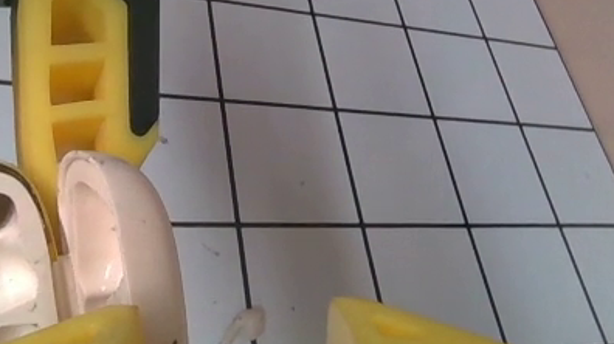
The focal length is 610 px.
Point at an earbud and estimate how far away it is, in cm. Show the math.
Location: (244, 324)
Edge pixels: (224, 335), (266, 318)
Span in pixels = sqrt((266 - 224)**2 + (335 - 318)**2) = 45 px
Real span ~ 2.9 cm
Distance from the camera = focal length * real span / span in pixels = 610 * 2.9 / 45 = 39.3 cm
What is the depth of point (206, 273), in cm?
39.8
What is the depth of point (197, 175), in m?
0.431
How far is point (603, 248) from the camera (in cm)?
53.1
